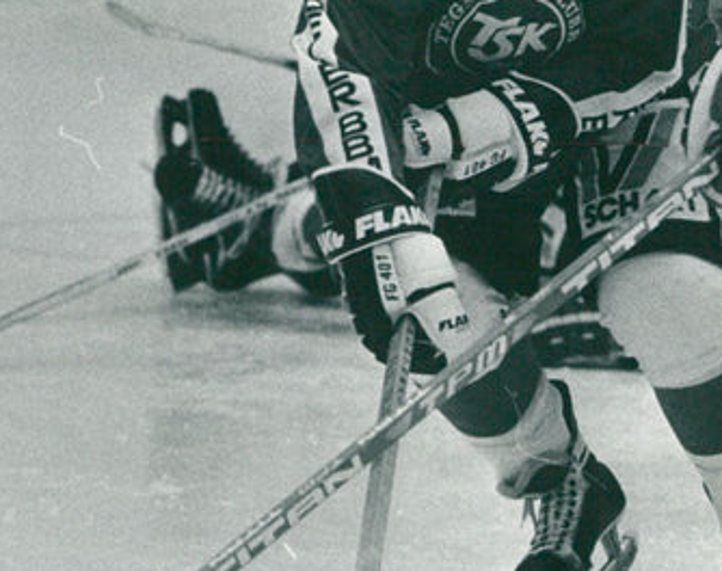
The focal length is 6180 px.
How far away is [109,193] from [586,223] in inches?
22.3

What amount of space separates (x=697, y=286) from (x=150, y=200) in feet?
1.76

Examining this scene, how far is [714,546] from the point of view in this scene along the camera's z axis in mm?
4489

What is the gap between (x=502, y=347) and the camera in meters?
4.61

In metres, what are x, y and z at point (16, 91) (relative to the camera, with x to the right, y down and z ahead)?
(-0.29, -0.16, 5.22)

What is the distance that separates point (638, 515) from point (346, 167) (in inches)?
13.2

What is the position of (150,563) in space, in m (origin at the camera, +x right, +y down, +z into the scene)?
(-0.16, 0.21, 4.62)

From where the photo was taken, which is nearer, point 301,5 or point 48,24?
point 301,5

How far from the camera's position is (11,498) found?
472cm

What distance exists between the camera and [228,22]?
15.1 ft

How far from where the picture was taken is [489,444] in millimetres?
4646

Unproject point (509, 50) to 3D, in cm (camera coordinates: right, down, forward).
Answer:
(10, -16, 434)

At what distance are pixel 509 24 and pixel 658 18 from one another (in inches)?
4.9

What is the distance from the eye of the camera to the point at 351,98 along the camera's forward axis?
436 cm

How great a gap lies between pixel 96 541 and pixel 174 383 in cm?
18

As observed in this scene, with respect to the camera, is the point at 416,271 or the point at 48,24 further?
the point at 48,24

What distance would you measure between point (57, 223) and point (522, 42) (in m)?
0.85

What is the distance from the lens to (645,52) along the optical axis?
4389 millimetres

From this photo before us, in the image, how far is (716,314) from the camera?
4526 millimetres

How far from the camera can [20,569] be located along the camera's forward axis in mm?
4649
